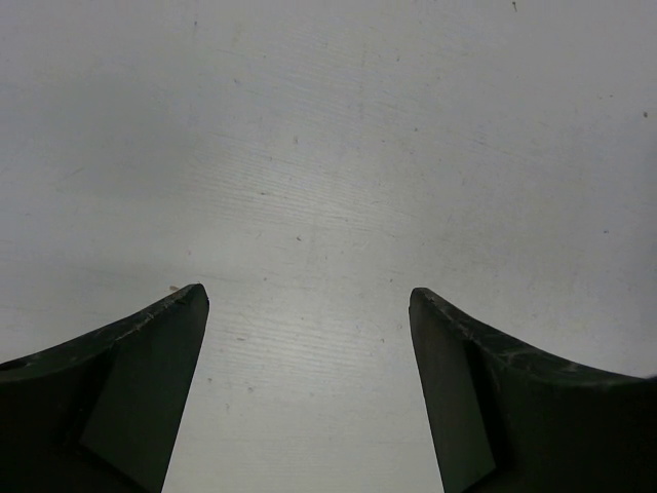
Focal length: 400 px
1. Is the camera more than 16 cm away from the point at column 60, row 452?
no
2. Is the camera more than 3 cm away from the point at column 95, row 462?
yes
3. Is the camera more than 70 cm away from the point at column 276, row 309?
no
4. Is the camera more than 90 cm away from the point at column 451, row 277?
no
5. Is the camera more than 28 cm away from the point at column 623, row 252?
yes
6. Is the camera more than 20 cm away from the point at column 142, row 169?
yes
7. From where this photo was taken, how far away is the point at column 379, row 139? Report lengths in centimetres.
35.3
